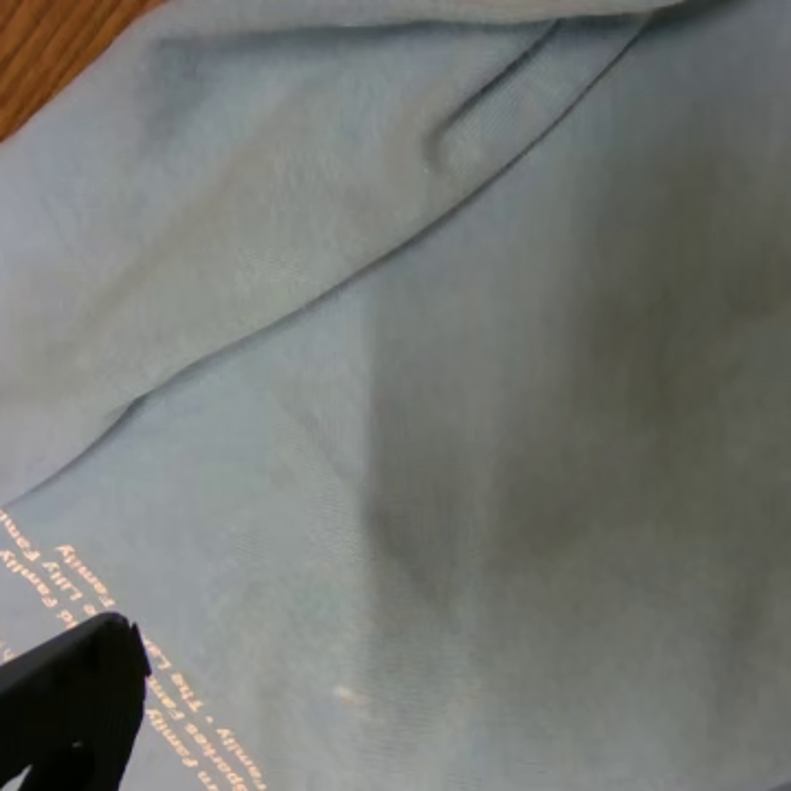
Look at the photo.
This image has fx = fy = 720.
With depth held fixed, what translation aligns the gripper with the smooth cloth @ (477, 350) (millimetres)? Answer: 0 to the right, 15 up
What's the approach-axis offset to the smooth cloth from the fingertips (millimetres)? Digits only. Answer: 74
